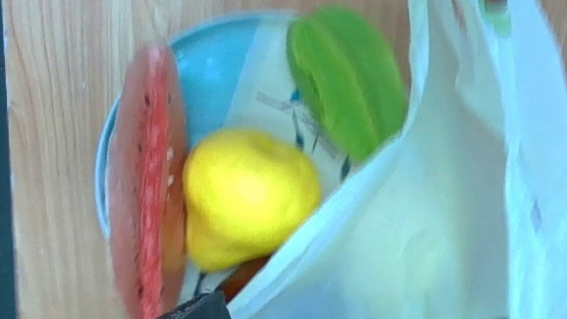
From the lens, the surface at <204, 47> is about 0.399 m away.
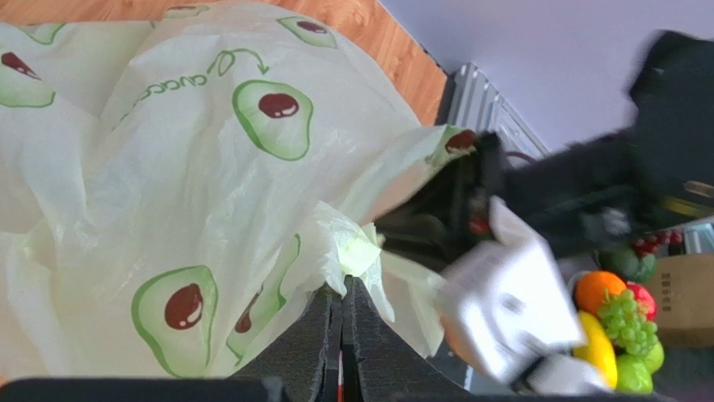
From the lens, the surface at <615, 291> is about 0.757 m away.
